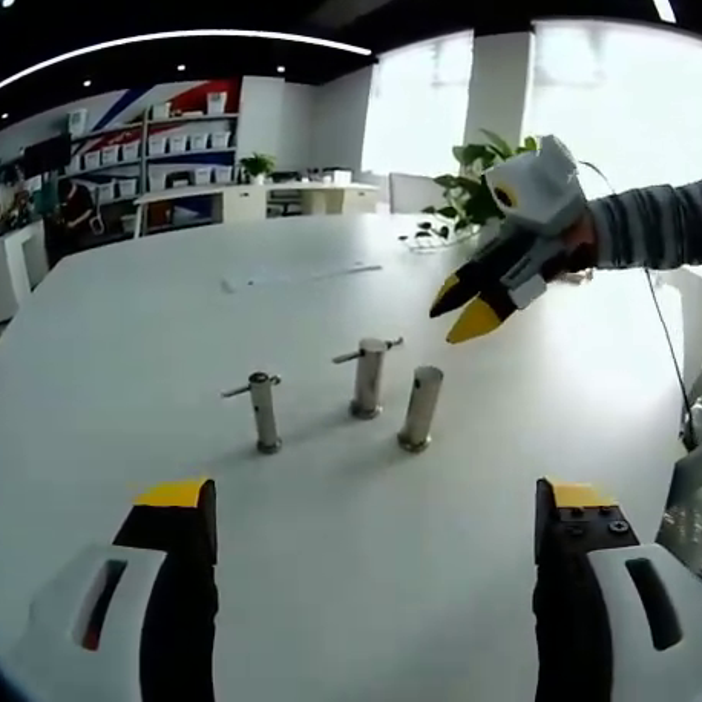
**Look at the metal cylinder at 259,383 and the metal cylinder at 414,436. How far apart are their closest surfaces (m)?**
0.085m

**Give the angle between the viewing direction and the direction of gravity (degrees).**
58 deg

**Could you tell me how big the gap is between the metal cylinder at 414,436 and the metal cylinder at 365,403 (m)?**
0.029m

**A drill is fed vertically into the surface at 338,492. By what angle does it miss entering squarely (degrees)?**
0 deg

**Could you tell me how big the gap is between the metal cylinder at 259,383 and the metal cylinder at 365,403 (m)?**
0.064m

